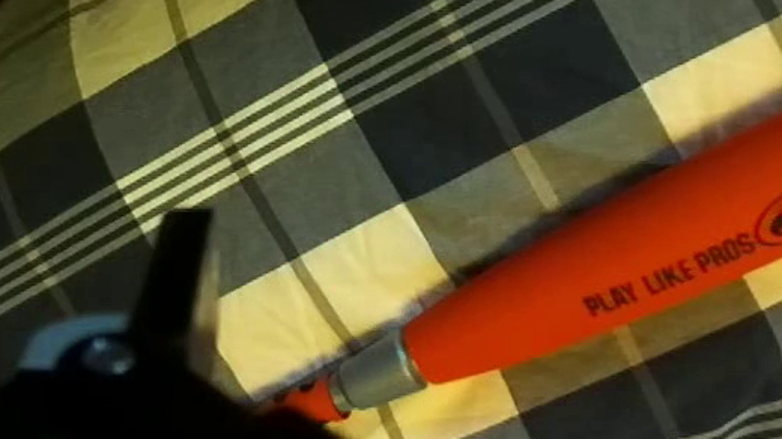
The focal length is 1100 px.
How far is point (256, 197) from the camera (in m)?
0.693
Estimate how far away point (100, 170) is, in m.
0.719
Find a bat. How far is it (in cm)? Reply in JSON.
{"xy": [654, 250], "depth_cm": 60.4}
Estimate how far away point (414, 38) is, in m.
0.658
